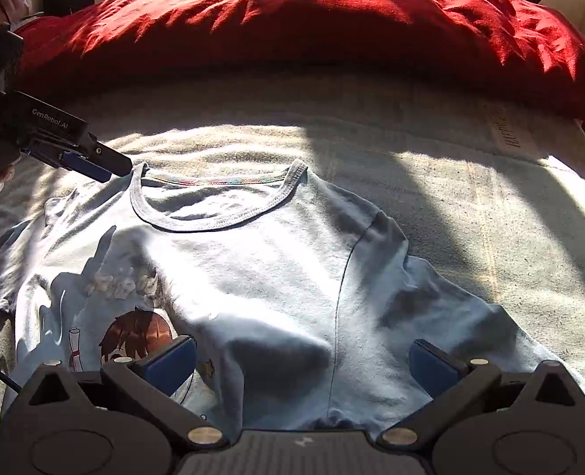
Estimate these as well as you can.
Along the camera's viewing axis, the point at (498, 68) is 401mm out.
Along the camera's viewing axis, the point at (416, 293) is 237mm out.
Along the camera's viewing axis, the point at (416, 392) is 195mm out.
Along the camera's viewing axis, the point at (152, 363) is 93mm out.
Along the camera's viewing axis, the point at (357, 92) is 436mm out.
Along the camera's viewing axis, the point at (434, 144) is 363mm out.
